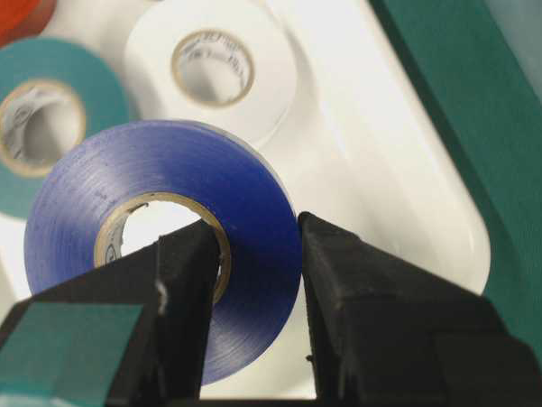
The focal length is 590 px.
[INFO] the surface at (153, 131) / the surface at (79, 333) distance: 6 centimeters
[INFO] lens-to-surface at (505, 346) distance: 8 centimeters
[INFO] estimated depth of the surface at (153, 131): 13 centimeters
[INFO] the surface at (410, 241) depth: 27 centimeters
[INFO] the surface at (79, 333) camera distance: 8 centimeters
[INFO] estimated depth of the surface at (275, 362): 25 centimeters
[INFO] the surface at (514, 346) camera range: 8 centimeters
